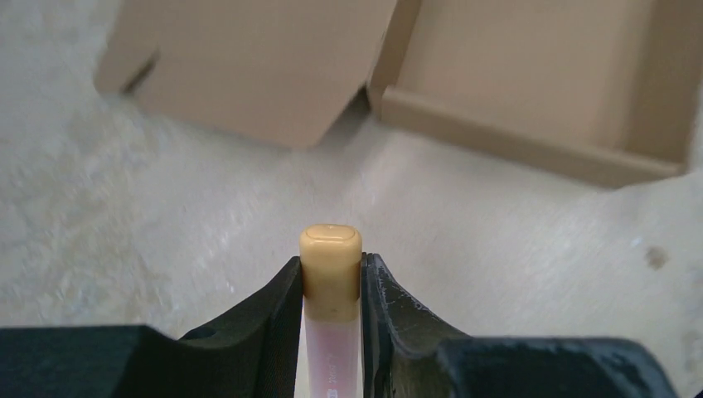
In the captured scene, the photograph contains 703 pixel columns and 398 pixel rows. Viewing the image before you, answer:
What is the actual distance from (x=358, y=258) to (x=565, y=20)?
277 millimetres

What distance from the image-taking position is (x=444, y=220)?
0.269 meters

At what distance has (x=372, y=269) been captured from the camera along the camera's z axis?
5.17 inches

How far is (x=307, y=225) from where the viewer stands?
27.4cm

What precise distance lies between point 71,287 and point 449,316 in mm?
294

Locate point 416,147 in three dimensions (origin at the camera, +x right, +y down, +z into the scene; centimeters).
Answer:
(4.6, -4.3, 27.7)

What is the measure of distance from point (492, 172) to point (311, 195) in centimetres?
14.0

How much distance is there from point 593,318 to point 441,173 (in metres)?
0.152

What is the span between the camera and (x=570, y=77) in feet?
0.906

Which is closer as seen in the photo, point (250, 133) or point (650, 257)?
point (250, 133)

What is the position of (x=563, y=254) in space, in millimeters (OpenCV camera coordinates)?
(153, 39, 262)

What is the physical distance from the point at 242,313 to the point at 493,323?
222mm

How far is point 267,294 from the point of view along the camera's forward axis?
0.335 feet

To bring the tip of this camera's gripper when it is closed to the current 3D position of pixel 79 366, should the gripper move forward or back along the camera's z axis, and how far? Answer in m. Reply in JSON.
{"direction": "back", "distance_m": 0.117}

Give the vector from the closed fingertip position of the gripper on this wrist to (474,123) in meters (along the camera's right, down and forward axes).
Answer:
(0.080, -0.073, 0.069)

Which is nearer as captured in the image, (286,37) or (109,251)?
(286,37)

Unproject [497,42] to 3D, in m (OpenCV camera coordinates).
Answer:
(0.112, -0.127, 0.283)

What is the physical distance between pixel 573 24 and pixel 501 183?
14.3 centimetres

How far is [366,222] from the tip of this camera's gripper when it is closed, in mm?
125

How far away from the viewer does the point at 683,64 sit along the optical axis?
234 millimetres

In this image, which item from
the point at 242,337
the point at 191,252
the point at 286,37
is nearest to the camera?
the point at 242,337

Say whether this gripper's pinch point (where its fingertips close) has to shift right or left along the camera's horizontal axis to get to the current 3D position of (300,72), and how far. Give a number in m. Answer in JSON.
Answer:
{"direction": "left", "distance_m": 0.030}

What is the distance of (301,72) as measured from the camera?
23.7 cm

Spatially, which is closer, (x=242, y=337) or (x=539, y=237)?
(x=242, y=337)

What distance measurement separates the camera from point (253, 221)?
277 mm

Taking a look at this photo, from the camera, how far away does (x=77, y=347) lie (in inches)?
1.27

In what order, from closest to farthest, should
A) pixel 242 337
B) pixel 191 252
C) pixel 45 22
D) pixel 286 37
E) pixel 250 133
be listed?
pixel 242 337, pixel 250 133, pixel 286 37, pixel 191 252, pixel 45 22
